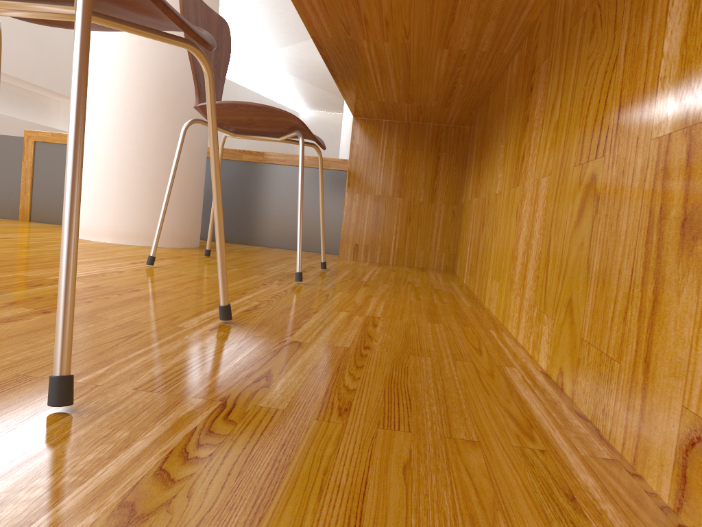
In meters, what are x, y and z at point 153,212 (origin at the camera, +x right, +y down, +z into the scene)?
(-0.66, -0.17, 2.04)

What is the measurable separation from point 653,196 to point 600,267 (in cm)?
13

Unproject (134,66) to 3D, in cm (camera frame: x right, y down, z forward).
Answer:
(-71, -64, 198)

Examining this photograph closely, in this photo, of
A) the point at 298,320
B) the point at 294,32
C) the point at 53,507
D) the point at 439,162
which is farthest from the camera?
the point at 294,32

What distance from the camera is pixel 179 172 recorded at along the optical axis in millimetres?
2080

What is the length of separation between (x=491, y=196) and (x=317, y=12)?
60 cm

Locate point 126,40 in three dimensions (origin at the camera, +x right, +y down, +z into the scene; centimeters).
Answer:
(-73, -72, 197)

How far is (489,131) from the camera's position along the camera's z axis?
5.48 ft

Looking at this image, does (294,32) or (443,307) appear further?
(294,32)

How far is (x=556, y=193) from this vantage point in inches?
31.6

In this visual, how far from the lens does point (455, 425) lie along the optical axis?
0.51 meters

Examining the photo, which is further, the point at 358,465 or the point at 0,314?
the point at 0,314

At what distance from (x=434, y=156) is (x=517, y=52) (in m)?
1.02

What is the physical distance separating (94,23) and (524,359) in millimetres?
685

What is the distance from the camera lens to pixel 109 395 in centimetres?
50

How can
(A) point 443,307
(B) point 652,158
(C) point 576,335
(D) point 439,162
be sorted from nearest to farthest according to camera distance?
(B) point 652,158
(C) point 576,335
(A) point 443,307
(D) point 439,162

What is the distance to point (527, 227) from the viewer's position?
974 millimetres

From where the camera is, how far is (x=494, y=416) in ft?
1.81

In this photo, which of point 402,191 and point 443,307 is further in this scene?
point 402,191

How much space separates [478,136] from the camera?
195cm

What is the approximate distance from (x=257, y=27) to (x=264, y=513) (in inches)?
326

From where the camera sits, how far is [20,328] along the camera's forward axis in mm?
700

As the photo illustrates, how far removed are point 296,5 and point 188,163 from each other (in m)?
1.08
